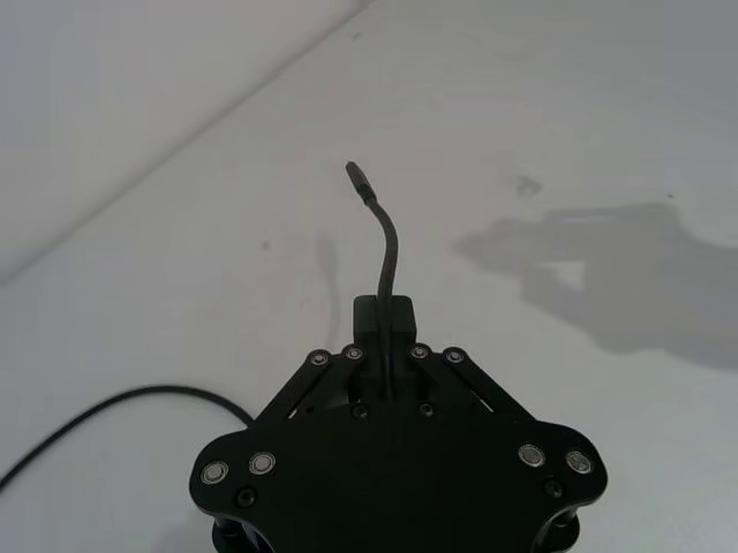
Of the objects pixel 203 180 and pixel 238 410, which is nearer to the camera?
pixel 238 410

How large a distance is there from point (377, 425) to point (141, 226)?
1.179ft

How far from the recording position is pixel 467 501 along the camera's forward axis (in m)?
0.094

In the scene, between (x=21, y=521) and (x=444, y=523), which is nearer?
(x=444, y=523)

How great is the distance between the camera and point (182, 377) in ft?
1.010

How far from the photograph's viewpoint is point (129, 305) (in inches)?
13.87

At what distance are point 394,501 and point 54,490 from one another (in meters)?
0.272

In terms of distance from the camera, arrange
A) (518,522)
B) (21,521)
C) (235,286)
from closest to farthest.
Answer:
1. (518,522)
2. (21,521)
3. (235,286)

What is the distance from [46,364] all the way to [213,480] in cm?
30.2

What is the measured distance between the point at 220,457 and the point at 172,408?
0.217m

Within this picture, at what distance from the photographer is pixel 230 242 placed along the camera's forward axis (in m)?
0.380

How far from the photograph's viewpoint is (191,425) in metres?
0.287

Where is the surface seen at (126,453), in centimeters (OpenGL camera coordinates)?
(-15.0, -10.9, -27.9)

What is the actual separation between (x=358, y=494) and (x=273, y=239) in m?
0.302

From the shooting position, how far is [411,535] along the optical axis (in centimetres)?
8.8

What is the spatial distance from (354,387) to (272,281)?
220 millimetres

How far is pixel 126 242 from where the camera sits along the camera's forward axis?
1.275 ft

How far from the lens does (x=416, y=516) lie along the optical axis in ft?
0.300

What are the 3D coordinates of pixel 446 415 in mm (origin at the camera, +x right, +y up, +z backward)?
(20, -35, -115)

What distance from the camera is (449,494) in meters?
0.095

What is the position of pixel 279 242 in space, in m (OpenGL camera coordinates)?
(-0.073, 0.030, -0.374)

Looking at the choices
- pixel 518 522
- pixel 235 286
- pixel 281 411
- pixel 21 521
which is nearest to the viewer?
pixel 518 522
